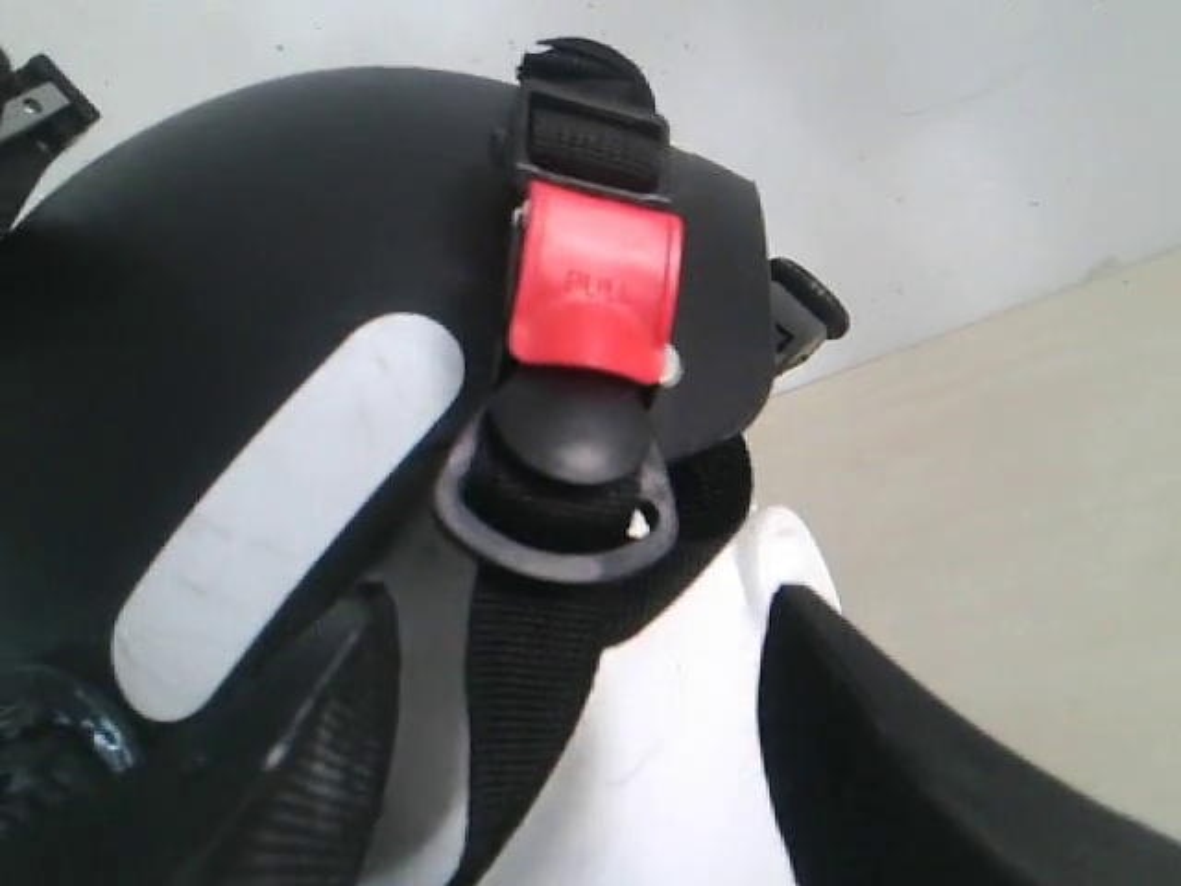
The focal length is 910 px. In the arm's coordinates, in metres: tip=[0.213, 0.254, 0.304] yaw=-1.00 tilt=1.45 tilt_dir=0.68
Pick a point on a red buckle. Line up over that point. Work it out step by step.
Red buckle: at (600, 259)
Spot straight below the gripper: (583, 644)
Gap right in the picture ≈ 0.031 m
Gap up in the picture ≈ 0.025 m
Picture right, in the arm's axes = (cos(yaw), sin(yaw)) = (cos(-1.00), sin(-1.00)) = (0.540, -0.841)
Picture up, in the arm's axes = (-sin(yaw), cos(yaw)) = (0.841, 0.540)
Move = gap right × picture right + gap up × picture up = 0.031 × (0.540, -0.841) + 0.025 × (0.841, 0.540) = (0.038, -0.013) m
Goal = tip + move = (0.213, 0.254) + (0.038, -0.013) = (0.251, 0.241) m
Distance to move = √(0.038² + (-0.013)²) = 0.040 m
Already lined up (within 0.02 m)? 0.040 ≥ 0.02, so no
